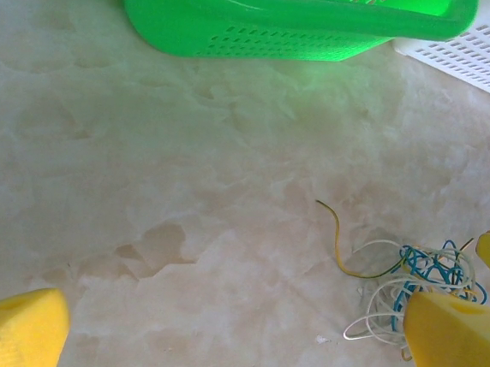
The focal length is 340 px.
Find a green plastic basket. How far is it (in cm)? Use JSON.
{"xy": [329, 19], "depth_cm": 16.0}
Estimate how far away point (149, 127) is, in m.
0.21
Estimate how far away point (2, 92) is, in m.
0.17
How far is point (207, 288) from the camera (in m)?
0.20
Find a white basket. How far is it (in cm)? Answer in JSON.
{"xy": [477, 57], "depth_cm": 32.1}
